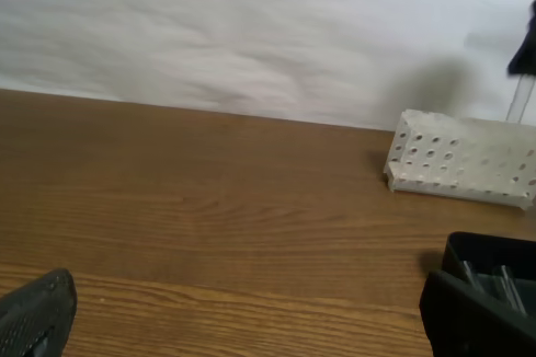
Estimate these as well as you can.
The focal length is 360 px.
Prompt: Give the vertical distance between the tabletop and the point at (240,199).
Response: Measured up from the tabletop, the point at (240,199) is at 0.0 inches.

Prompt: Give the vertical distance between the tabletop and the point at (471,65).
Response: Measured up from the tabletop, the point at (471,65) is at 5.0 inches.

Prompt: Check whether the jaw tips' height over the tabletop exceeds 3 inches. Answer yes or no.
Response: Yes.

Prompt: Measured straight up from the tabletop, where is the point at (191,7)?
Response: Relative to the tabletop, the height of the point at (191,7) is 6.8 inches.

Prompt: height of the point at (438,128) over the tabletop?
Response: Relative to the tabletop, the height of the point at (438,128) is 3.4 inches.

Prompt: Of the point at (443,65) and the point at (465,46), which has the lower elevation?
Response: Of the point at (443,65) and the point at (465,46), the point at (443,65) is lower.

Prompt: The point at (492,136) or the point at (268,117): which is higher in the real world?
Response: Of the point at (492,136) and the point at (268,117), the point at (492,136) is higher.

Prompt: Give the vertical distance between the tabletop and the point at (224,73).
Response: Measured up from the tabletop, the point at (224,73) is at 2.8 inches.

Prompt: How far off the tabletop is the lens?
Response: The camera is 10.1 inches above the tabletop.

